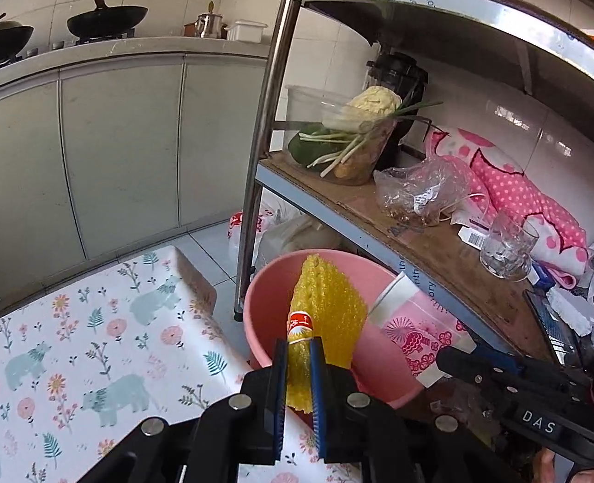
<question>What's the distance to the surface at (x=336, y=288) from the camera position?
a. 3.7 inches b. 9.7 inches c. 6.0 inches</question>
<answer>c</answer>
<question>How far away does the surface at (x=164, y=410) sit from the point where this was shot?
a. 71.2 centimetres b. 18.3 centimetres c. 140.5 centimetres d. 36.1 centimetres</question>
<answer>b</answer>
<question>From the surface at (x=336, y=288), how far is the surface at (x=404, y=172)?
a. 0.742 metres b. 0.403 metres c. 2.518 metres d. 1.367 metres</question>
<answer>b</answer>
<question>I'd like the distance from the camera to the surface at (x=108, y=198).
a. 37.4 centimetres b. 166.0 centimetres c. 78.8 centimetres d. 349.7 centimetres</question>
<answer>c</answer>
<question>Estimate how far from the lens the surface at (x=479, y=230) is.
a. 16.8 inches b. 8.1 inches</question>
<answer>a</answer>
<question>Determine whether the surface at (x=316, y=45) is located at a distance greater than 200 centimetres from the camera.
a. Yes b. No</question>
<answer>b</answer>
